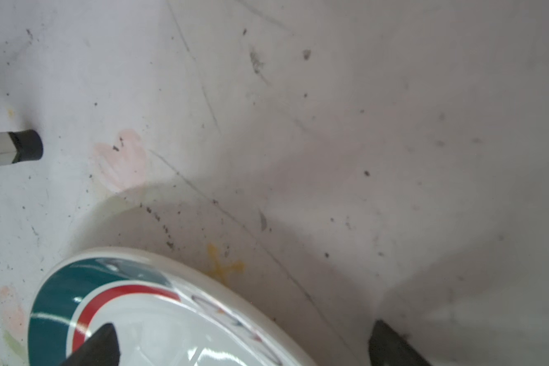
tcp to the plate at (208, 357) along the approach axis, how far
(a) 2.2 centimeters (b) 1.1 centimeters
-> (a)
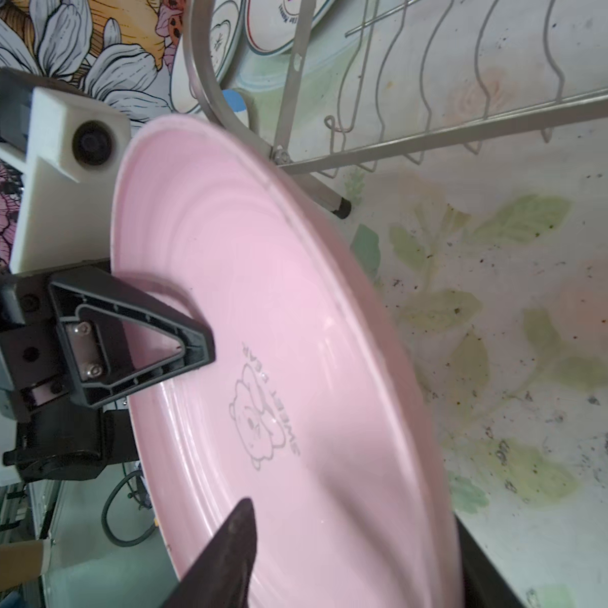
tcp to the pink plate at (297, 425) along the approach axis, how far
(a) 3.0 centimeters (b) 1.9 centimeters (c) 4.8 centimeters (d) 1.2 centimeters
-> (a)
